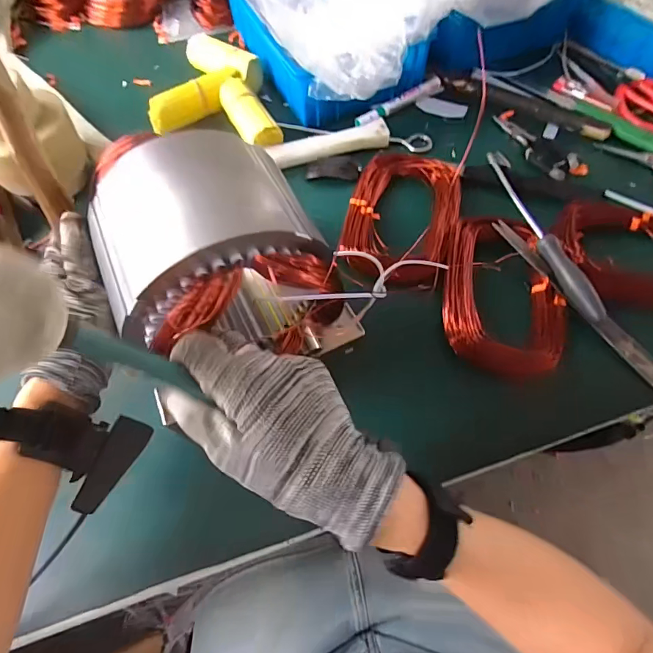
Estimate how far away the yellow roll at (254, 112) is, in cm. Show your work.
Edge pixels: (225, 81), (272, 146)
Physical size ≈ 10.4 cm
Size in pixels = √((272 - 225)² + (146 - 81)²) = 80 px
Focal length ≈ 420 px
Depth = focal length × physical size / size in pixels = 420 × 10.4 / 80 = 54.6 cm
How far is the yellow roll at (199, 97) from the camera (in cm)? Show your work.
Edge pixels: (148, 115), (239, 75)
Physical size ≈ 13.2 cm
Size in pixels = √((239 - 148)² + (115 - 75)²) = 99 px
Depth = focal length × physical size / size in pixels = 420 × 13.2 / 99 = 56.0 cm
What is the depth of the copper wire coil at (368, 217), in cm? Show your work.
Edge pixels: (399, 153), (399, 287)
Physical size ≈ 15.1 cm
Size in pixels = 287 - 153 = 134 px
Depth = focal length × physical size / size in pixels = 420 × 15.1 / 134 = 47.3 cm
